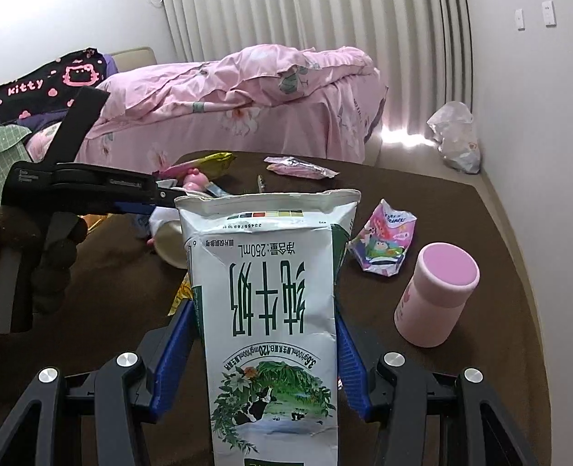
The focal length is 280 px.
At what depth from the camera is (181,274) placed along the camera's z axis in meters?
0.26

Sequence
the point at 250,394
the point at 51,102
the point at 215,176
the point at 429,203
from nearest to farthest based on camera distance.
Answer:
the point at 250,394, the point at 429,203, the point at 215,176, the point at 51,102

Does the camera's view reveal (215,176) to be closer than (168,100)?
Yes

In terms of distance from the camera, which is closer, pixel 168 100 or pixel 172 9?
pixel 168 100

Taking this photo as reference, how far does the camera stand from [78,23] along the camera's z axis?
1.37 m

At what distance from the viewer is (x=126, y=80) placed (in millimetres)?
654

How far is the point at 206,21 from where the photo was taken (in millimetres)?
2077

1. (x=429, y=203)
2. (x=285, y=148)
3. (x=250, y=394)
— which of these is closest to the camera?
(x=250, y=394)

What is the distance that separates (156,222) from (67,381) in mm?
214

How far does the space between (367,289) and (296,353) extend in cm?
16.8

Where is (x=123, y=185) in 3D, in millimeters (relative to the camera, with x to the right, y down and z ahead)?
(-126, -37, 192)

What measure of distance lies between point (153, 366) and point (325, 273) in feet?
0.22

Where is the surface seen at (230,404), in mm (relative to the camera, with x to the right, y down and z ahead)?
(-18, 61, 86)

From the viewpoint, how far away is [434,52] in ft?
5.24

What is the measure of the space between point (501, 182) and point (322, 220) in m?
1.53

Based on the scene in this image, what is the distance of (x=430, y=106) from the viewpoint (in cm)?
185.5

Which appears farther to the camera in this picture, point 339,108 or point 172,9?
point 172,9

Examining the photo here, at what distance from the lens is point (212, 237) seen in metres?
0.10

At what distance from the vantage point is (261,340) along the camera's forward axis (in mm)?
94

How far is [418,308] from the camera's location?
0.601 feet

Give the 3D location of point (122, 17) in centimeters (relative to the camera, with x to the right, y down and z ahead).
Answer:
(-146.4, -202.8, 172.8)

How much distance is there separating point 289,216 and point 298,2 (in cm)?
248.7

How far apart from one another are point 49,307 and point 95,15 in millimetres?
2760
